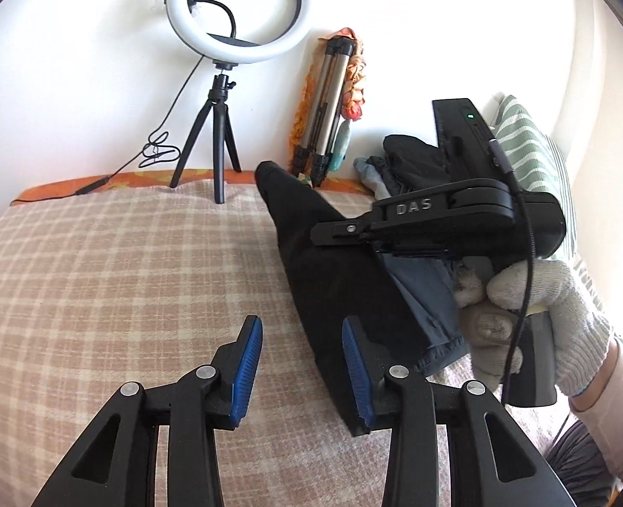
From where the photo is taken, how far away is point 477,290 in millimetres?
133

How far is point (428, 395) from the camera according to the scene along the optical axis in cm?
6.3

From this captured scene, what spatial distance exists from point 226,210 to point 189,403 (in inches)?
13.22

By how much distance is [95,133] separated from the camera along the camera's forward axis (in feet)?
1.084

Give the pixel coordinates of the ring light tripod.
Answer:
(218, 154)

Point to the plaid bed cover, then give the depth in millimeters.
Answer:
(116, 291), 208 millimeters

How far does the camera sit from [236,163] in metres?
0.473

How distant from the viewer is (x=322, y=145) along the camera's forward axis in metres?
0.440

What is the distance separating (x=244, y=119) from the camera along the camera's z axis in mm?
437

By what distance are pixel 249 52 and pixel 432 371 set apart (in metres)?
0.482

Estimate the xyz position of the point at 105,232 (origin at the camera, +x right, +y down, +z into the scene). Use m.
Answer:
(-0.270, -0.028, 0.266)

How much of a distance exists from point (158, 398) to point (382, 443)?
7.18 inches

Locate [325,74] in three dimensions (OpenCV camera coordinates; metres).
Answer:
(0.027, -0.316, 0.387)

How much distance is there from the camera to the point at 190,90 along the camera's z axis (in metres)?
0.364

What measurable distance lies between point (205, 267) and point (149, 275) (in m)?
0.064

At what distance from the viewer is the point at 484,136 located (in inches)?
4.97

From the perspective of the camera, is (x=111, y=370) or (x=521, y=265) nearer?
(x=521, y=265)

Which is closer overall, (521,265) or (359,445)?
(521,265)

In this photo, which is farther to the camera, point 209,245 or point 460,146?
point 209,245
